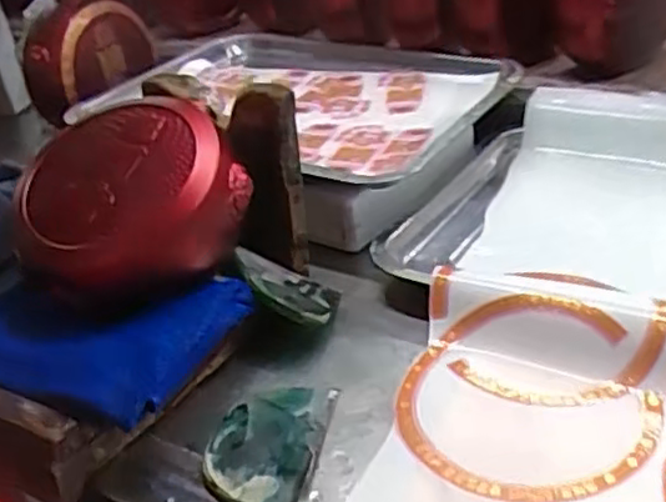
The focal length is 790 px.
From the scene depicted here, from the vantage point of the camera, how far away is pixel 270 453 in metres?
0.42

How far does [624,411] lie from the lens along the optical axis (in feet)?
1.37

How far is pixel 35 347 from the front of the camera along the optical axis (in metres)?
0.46

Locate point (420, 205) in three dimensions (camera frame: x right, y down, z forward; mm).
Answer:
(64, -33, 574)

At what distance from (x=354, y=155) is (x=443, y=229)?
92 mm

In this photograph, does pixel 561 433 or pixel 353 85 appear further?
pixel 353 85

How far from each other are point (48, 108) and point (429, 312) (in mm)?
435

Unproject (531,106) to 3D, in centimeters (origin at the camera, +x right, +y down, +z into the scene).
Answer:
(17.2, -12.5, 68.4)

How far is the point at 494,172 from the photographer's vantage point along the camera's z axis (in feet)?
2.13

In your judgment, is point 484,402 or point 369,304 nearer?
point 484,402

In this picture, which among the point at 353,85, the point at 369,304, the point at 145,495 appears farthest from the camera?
the point at 353,85

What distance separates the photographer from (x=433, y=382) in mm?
457

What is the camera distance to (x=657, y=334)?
1.412ft

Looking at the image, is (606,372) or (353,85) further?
(353,85)

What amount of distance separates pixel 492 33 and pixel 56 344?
1.548 ft

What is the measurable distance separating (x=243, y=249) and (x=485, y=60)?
0.33m

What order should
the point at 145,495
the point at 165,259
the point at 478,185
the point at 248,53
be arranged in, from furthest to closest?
the point at 248,53 > the point at 478,185 > the point at 165,259 > the point at 145,495

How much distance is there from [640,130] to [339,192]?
0.947 ft

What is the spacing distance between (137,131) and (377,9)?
0.38m

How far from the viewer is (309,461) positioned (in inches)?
16.32

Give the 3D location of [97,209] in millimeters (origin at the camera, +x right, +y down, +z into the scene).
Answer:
(-134, -24, 463)

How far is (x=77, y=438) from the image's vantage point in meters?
0.41

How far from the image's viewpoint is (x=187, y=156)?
471mm
